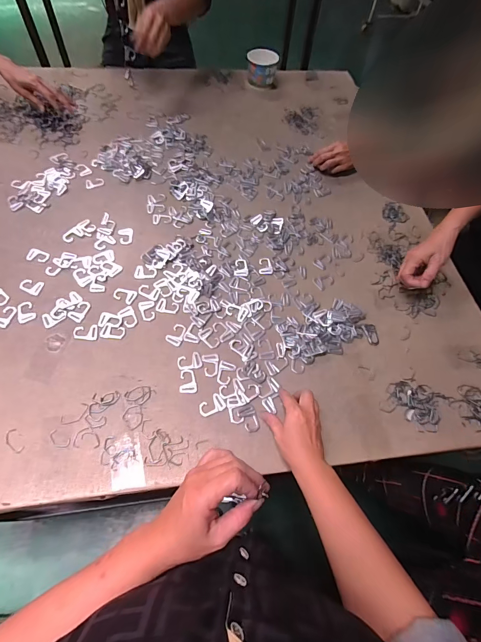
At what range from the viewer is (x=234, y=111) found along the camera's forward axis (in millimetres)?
1024

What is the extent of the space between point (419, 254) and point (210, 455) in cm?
53.8

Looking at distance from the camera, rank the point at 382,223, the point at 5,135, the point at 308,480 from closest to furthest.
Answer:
the point at 308,480 < the point at 382,223 < the point at 5,135

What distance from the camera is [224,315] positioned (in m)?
0.648

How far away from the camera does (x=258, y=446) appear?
0.529 metres

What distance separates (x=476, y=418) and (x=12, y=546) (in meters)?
1.438

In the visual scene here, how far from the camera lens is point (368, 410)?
1.891 feet

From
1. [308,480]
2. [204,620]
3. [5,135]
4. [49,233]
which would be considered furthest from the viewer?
[5,135]

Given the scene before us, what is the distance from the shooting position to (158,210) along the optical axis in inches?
31.20

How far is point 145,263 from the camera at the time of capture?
0.697m

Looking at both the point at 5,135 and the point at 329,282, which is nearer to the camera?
the point at 329,282

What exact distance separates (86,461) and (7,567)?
1.016m

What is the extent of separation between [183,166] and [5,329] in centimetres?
56.7

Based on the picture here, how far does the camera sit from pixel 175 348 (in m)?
0.607

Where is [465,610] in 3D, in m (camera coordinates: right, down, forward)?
(0.361, 0.464, 0.534)

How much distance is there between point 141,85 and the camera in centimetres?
106.9

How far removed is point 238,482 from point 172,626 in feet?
0.378

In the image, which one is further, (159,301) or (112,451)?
(159,301)

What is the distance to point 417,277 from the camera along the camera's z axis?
0.643 metres

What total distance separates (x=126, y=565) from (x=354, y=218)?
782 millimetres

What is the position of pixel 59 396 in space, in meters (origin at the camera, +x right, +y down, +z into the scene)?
(-0.297, 0.123, 0.548)

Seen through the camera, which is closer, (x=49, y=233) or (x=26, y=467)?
(x=26, y=467)

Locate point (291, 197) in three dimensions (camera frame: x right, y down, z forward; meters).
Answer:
(0.127, -0.307, 0.832)
